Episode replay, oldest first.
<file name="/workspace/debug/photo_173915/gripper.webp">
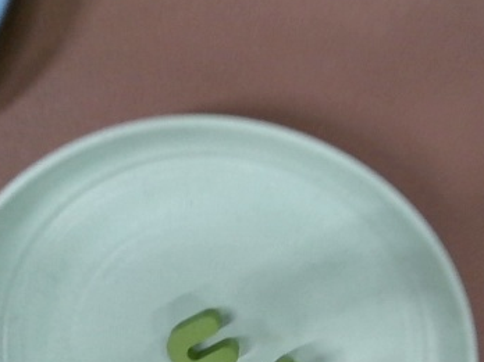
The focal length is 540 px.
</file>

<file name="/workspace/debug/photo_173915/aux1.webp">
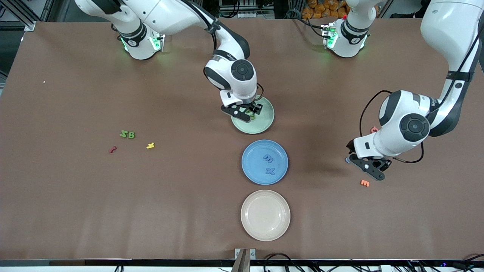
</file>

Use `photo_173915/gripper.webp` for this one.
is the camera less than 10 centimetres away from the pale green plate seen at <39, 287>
no
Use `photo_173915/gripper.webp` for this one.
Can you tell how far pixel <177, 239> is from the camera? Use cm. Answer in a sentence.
From where the picture was taken, pixel <177, 239> is about 21.0 centimetres away.
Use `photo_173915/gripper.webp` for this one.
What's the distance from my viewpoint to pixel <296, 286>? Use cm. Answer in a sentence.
Measured from the camera, pixel <296, 286> is 20.9 centimetres away.
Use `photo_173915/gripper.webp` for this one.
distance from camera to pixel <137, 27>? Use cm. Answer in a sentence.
From the lens, pixel <137, 27> is about 20.3 centimetres away.
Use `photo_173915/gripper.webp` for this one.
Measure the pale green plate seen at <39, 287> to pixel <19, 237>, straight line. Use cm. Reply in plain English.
Straight-line distance, the pale green plate seen at <39, 287> to pixel <19, 237>: 2.3 centimetres.
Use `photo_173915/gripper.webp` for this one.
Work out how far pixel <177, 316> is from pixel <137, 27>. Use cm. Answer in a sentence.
Taking depth into account, pixel <177, 316> and pixel <137, 27> are 11.1 centimetres apart.
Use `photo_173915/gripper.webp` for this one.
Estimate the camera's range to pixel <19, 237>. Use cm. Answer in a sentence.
The distance from the camera to pixel <19, 237> is 20.5 centimetres.
